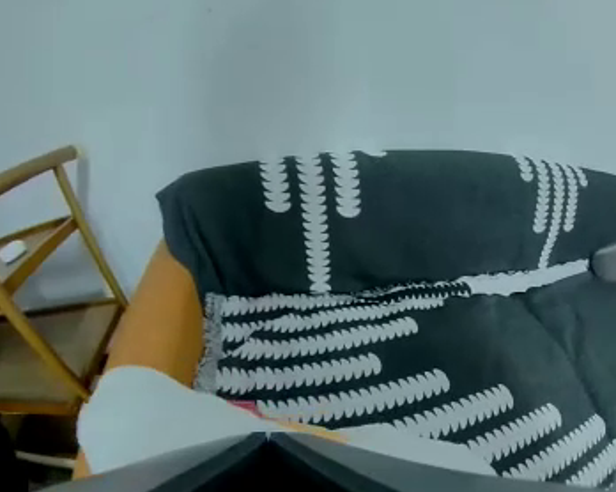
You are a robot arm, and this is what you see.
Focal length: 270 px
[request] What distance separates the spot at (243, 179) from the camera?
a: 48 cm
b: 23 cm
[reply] a
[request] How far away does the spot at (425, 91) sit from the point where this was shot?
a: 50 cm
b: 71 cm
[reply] a
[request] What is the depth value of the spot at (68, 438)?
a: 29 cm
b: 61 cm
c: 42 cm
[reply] c
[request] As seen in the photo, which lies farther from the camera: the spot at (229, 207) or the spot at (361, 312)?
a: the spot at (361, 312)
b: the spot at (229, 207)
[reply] a
